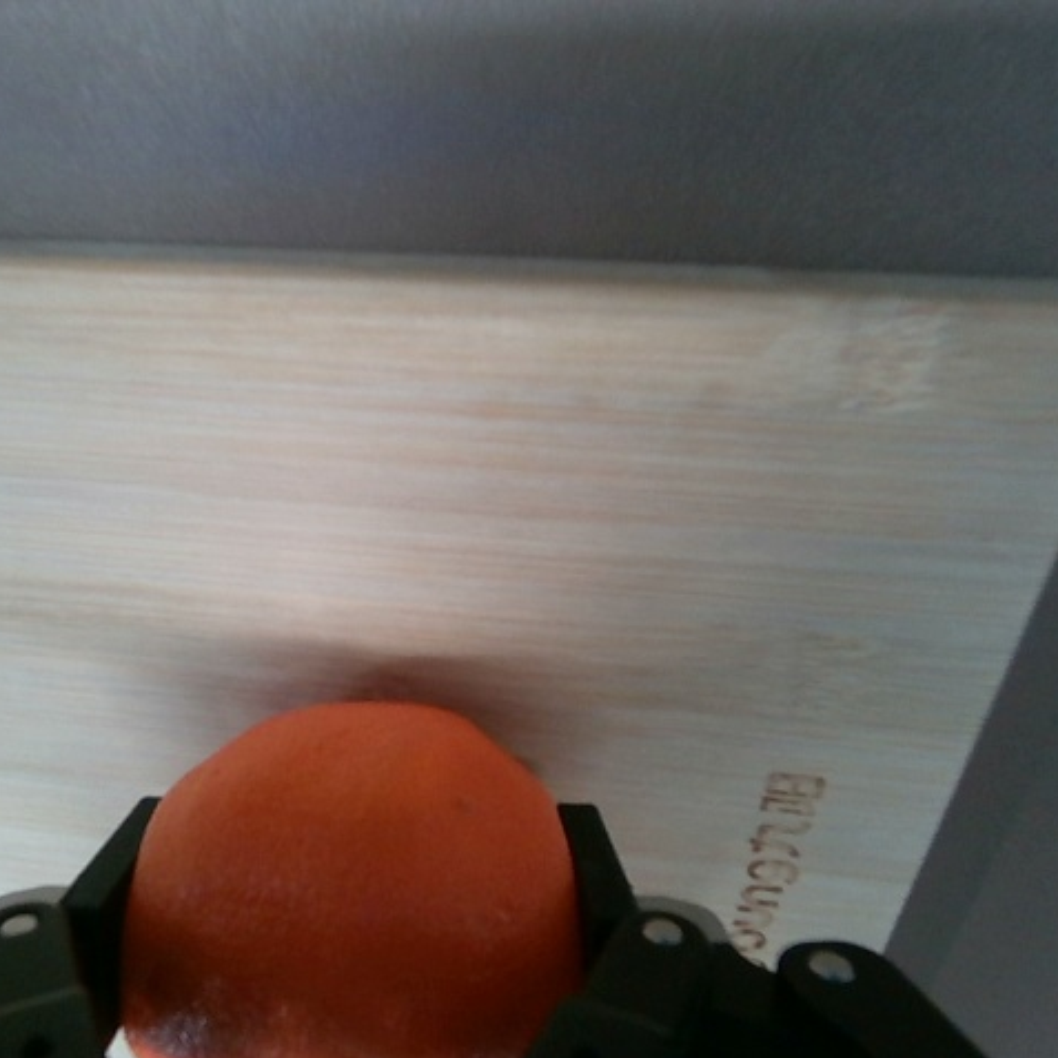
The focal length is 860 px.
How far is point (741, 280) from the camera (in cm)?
12.1
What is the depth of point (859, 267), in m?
0.124
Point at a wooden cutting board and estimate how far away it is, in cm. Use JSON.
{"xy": [56, 520], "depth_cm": 14.9}
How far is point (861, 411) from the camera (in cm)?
12.1
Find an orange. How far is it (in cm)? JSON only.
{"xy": [353, 892], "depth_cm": 11.2}
